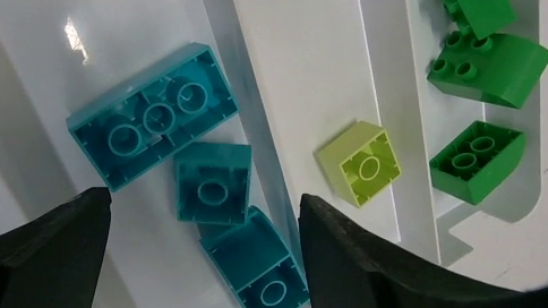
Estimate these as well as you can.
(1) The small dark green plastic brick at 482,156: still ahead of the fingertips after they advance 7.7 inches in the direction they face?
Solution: no
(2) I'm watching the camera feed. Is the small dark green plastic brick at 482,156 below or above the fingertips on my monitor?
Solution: The small dark green plastic brick at 482,156 appears above the fingertips in the 2D image.
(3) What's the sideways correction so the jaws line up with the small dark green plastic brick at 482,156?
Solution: 16.1 centimetres to the right, approximately.
